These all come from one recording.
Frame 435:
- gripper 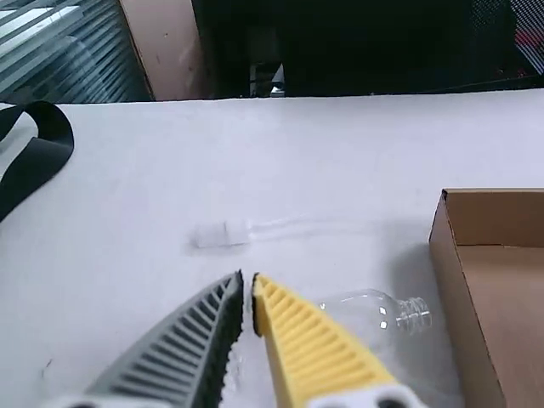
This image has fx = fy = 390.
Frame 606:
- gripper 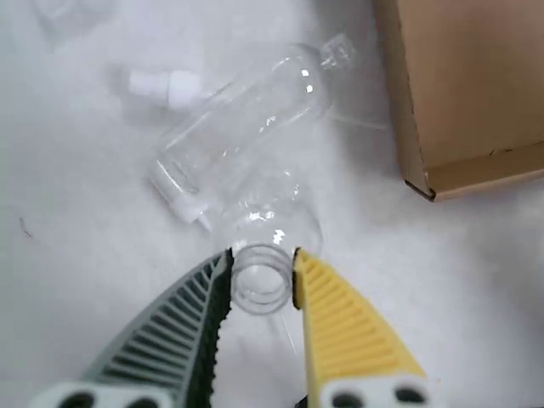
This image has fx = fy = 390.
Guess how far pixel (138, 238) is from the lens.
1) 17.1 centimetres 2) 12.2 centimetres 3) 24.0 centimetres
3
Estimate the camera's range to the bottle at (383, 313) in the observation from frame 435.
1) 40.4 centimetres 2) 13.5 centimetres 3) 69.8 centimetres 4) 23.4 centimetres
4
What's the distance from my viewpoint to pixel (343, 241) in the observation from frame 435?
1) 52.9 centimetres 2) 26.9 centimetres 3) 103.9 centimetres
2
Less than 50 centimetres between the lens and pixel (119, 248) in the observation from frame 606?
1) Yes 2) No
1
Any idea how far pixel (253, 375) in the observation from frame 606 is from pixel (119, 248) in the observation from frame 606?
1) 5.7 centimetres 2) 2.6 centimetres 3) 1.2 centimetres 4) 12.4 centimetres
4
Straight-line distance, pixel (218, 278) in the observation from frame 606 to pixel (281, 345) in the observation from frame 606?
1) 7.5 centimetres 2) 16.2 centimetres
2
